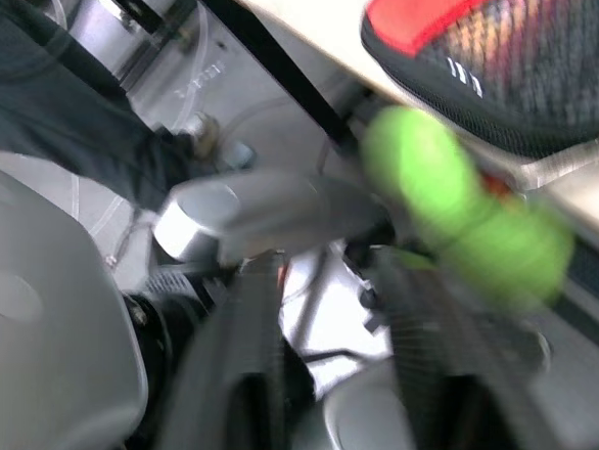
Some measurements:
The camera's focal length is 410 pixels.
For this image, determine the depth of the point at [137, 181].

Depth: 95 centimeters.

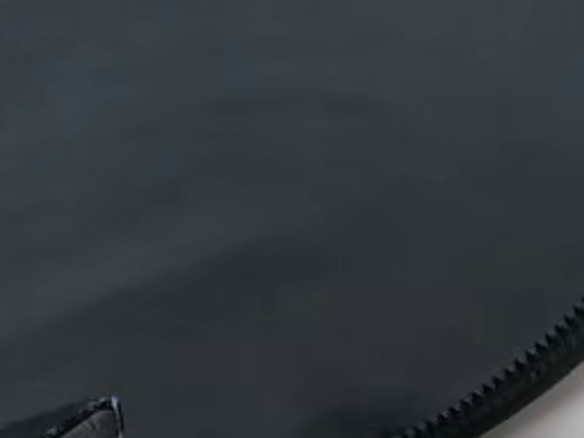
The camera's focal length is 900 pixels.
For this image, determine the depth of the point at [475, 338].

Depth: 12 centimeters.

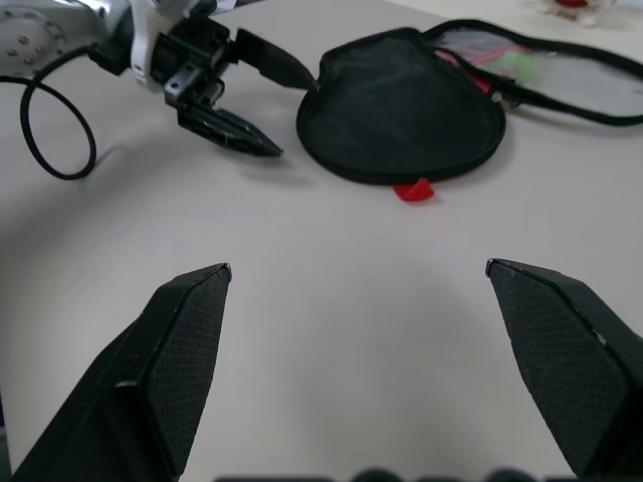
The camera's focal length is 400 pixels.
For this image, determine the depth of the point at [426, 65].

Depth: 40 centimeters.

